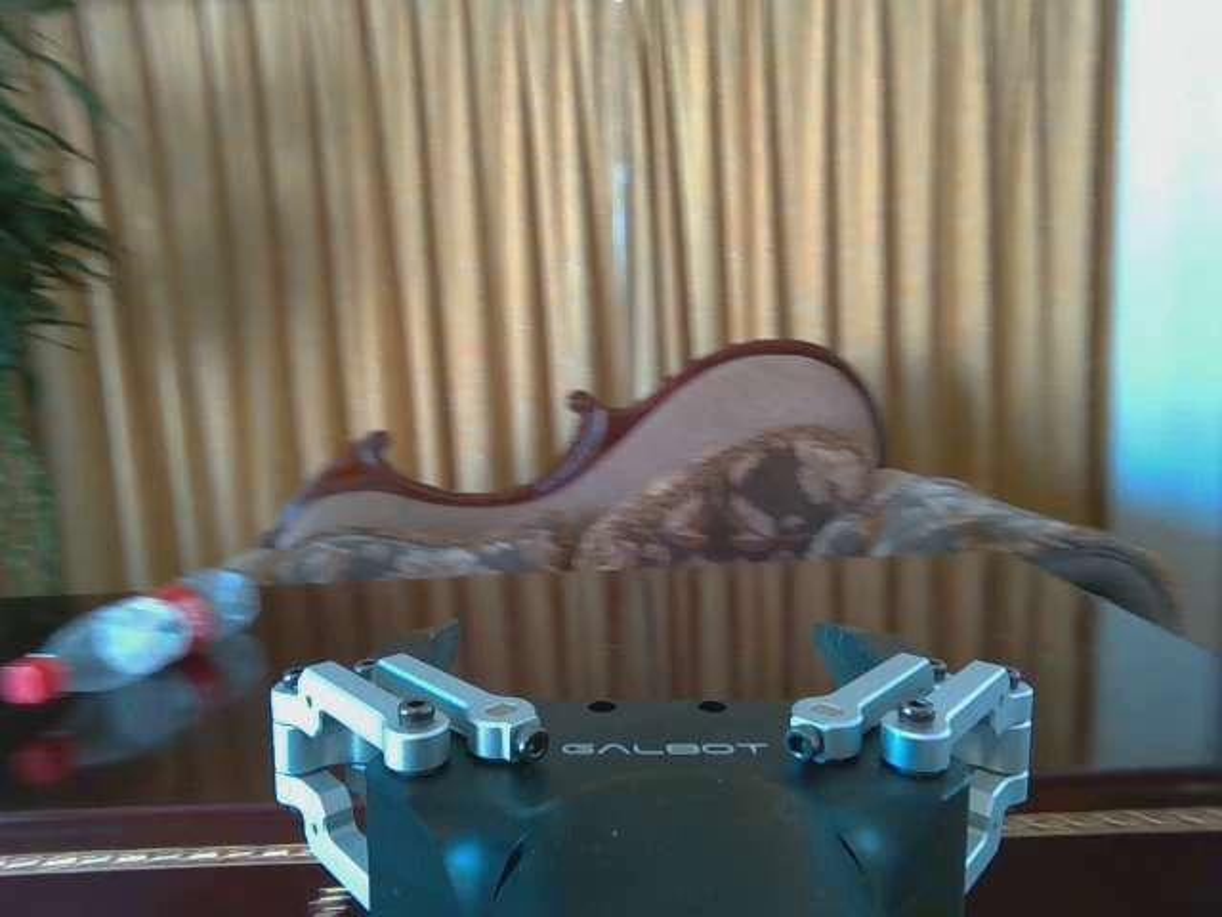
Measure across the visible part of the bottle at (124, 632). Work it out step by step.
Real size ≈ 6.4 cm
Opposite edges: (112, 604), (143, 676)
Size in pixels = √((143 - 112)² + (676 - 604)²) = 78 px
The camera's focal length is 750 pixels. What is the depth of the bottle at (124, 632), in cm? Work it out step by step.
Distance from the camera = focal length × real size / size in pixels = 750 × 6.4 / 78 = 61.5 cm
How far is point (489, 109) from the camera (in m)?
2.43
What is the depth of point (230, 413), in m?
2.57
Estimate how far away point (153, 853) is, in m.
0.43
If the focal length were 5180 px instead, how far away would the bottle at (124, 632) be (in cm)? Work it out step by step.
Distance from the camera = focal length × real size / size in pixels = 5180 × 6.4 / 78 = 425.0 cm
